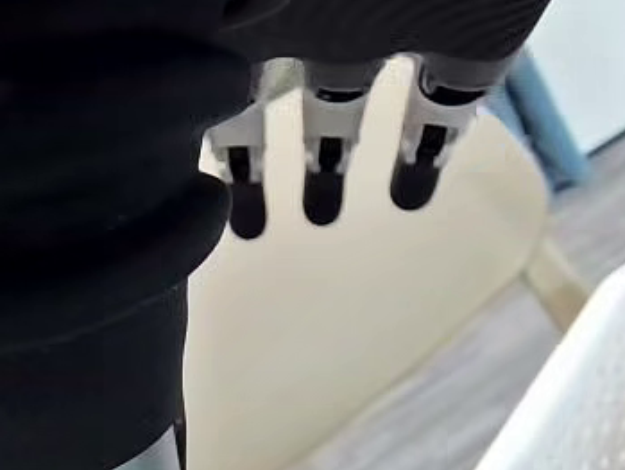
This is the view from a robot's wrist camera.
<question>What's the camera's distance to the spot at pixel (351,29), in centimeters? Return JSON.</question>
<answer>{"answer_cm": 7.5}</answer>
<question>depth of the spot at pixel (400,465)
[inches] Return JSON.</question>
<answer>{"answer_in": 41.8}</answer>
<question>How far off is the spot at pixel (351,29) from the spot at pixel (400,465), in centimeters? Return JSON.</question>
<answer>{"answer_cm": 111.6}</answer>
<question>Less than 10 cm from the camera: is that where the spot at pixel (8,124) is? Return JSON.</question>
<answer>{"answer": true}</answer>
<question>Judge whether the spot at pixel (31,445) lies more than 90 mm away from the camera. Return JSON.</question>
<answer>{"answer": false}</answer>
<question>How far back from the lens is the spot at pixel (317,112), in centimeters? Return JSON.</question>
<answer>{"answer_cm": 12.6}</answer>
